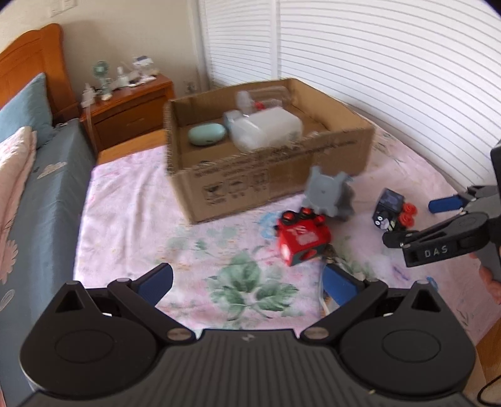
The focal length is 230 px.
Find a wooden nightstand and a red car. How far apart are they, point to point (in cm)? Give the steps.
Wooden nightstand: at (133, 113), depth ≈ 94.4 cm
Red car: at (303, 234), depth ≈ 21.4 cm
Difference in the image plane ≈ 76.4 cm
Depth difference = 94.4 − 21.4 = 73.0 cm
Straight-line distance = √(difference in the image plane² + depth difference²) = √(76.4² + 73.0²) = 105.7 cm
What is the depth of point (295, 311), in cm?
19.2
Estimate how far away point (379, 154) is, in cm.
33.6
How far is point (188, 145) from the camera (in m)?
0.356
